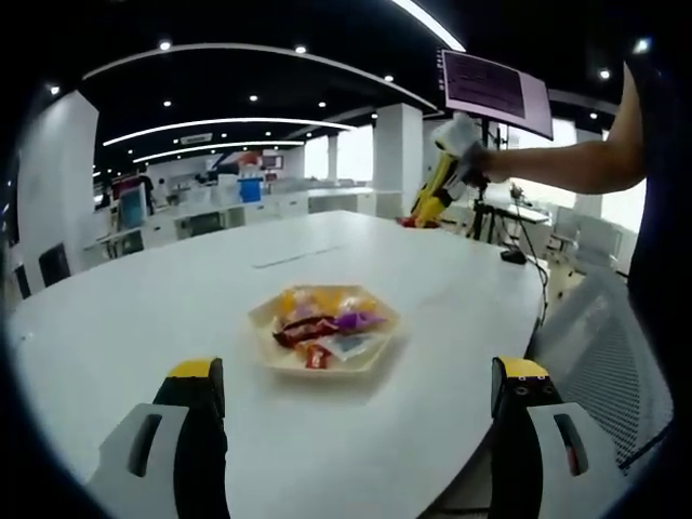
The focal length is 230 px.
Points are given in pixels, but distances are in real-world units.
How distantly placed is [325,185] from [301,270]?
444.7 cm

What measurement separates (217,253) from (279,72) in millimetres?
3548

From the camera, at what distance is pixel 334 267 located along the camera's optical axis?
0.563m

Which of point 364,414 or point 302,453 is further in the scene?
point 364,414

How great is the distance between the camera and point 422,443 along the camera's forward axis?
6.21 inches

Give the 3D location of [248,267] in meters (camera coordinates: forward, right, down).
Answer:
(0.558, -0.284, 0.014)

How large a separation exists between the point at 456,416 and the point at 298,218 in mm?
1160

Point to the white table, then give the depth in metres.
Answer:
[162, 304], 0.357 metres

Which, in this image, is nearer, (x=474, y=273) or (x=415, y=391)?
(x=415, y=391)

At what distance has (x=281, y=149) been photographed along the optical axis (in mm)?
5519

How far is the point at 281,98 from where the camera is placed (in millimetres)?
3616

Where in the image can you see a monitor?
[492,87]

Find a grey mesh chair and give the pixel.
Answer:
(606, 346)

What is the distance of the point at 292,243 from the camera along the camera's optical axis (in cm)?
75.1

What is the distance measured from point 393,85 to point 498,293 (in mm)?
3971

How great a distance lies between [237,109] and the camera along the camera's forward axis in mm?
3657

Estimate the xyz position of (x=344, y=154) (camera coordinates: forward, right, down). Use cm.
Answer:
(547.1, -29.4, -281.4)

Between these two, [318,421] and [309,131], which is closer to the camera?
[318,421]

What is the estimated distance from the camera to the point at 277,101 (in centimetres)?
369.1

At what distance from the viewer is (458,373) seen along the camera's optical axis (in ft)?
0.789
